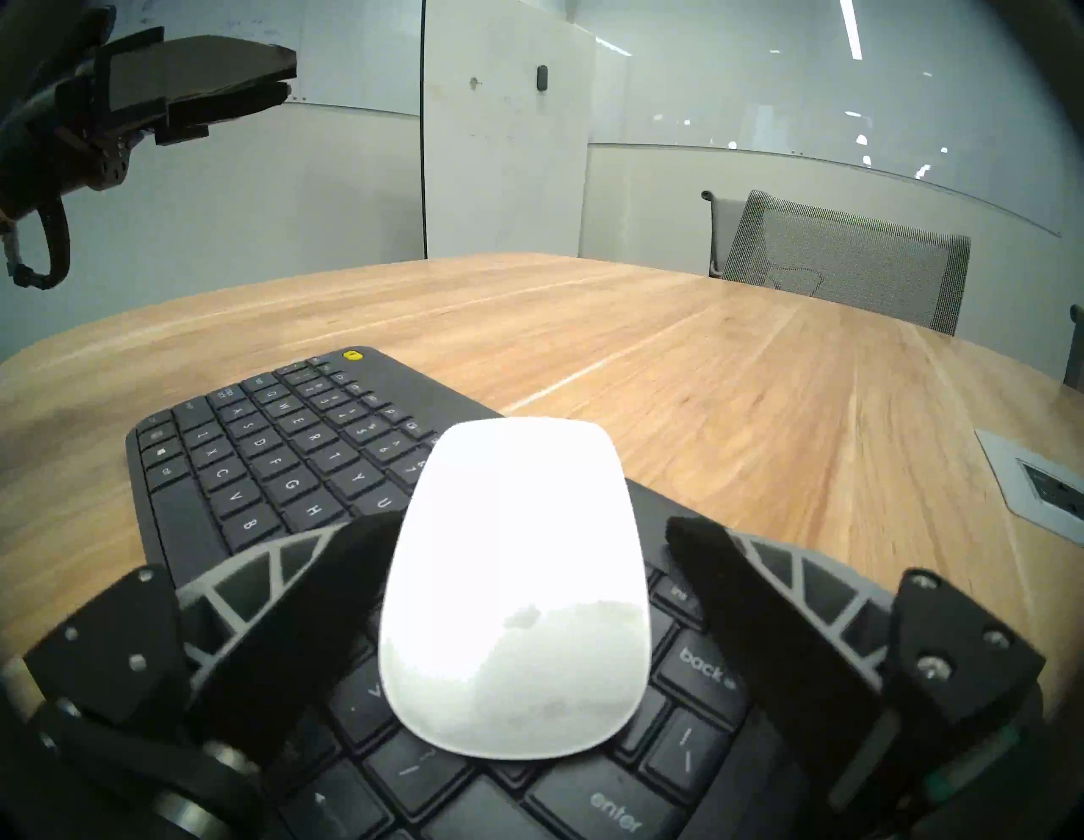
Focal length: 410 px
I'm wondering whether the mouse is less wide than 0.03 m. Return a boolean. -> False
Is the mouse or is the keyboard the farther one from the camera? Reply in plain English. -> The keyboard lies farther out.
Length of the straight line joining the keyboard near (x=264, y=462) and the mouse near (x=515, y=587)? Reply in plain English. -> They're about 0.117 m apart.
